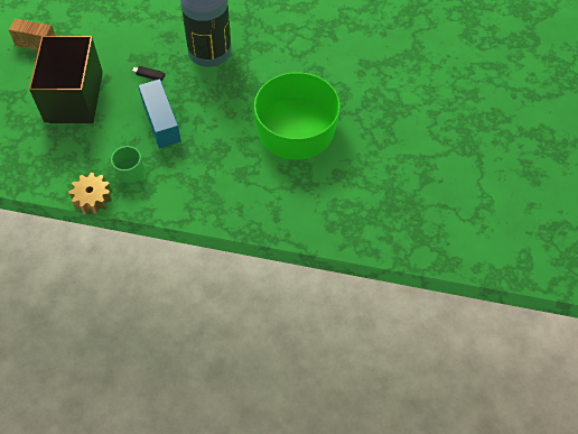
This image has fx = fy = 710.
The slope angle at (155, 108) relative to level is 1 deg.
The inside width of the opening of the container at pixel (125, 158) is 3.5 centimetres.
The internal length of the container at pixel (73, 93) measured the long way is 8.9 centimetres.
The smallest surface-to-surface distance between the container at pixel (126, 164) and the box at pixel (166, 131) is 3.1 centimetres.
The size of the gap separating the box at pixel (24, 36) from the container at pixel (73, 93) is 3.7 centimetres.
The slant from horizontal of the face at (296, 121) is 0 deg.
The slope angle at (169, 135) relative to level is 89 deg.
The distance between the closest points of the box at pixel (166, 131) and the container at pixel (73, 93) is 6.3 centimetres.
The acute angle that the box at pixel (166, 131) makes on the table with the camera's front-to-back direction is 23 deg.
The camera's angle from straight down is 31 deg.
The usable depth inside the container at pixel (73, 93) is 6.7 centimetres.
